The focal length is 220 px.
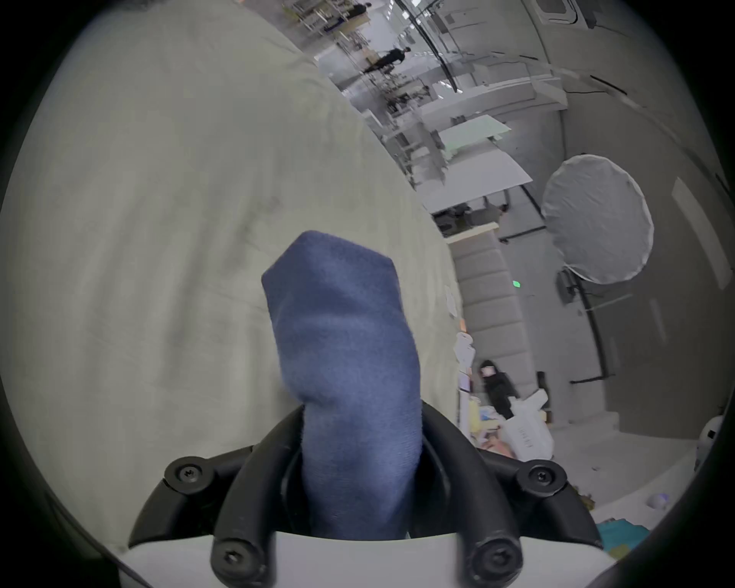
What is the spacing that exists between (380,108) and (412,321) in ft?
17.956

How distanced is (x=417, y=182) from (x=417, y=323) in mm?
3619

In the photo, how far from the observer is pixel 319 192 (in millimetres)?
320

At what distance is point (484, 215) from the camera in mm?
3985

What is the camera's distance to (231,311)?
0.164m

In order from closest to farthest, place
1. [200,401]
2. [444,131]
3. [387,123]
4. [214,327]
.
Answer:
[200,401] < [214,327] < [444,131] < [387,123]

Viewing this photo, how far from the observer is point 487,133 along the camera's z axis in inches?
108.15

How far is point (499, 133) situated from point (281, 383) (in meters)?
4.367

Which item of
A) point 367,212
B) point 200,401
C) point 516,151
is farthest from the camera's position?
point 516,151

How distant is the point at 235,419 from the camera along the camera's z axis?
13.7cm

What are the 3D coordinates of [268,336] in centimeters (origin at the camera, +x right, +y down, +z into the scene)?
(-9.3, 3.9, 19.0)

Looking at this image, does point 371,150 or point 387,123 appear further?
point 387,123

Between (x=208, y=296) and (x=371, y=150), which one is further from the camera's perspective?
(x=371, y=150)

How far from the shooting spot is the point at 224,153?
0.177 meters

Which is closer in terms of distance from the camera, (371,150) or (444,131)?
(371,150)

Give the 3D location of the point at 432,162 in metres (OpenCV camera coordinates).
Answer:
(1.210, -2.479, 3.468)

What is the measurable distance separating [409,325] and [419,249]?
1.157 feet

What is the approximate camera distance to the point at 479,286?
3.796 feet

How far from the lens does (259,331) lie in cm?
18.4

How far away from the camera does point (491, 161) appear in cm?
266.7

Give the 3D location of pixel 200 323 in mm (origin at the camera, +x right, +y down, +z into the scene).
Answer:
(-131, 22, 138)

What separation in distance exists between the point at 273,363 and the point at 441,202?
10.403 feet

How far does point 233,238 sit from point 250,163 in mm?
111
